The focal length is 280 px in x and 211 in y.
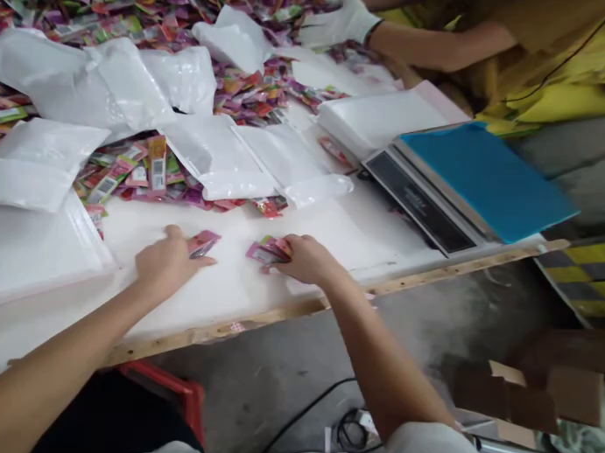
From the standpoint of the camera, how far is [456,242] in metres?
0.544

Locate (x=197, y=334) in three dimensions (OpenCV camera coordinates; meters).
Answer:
(-0.121, 0.174, 0.300)

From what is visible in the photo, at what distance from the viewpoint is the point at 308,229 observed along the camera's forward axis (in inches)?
20.02

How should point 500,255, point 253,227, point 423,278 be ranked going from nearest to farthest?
1. point 253,227
2. point 423,278
3. point 500,255

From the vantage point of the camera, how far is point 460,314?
4.873 feet

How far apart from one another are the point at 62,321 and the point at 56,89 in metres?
0.409

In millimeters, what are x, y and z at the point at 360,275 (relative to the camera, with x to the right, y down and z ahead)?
(92, 110, 509)

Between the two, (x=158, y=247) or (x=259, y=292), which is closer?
(x=158, y=247)

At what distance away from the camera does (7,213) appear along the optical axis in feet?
0.882

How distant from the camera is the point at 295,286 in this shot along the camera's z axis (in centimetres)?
43.4

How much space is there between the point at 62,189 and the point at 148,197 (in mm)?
117

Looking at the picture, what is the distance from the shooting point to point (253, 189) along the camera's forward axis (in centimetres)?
43.3

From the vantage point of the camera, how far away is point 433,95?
2.371 ft

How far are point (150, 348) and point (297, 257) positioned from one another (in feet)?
0.813

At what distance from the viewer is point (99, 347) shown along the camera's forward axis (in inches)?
7.47

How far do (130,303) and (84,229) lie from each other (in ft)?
0.568

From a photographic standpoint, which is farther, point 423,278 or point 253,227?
point 423,278

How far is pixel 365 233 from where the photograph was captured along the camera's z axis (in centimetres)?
56.2

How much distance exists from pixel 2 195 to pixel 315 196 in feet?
1.527

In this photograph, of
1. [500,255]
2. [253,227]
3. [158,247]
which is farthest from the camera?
[500,255]

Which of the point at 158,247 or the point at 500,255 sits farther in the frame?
the point at 500,255

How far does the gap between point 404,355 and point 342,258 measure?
0.715 feet

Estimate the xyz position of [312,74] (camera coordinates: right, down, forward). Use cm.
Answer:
(1.1, -48.7, 78.1)
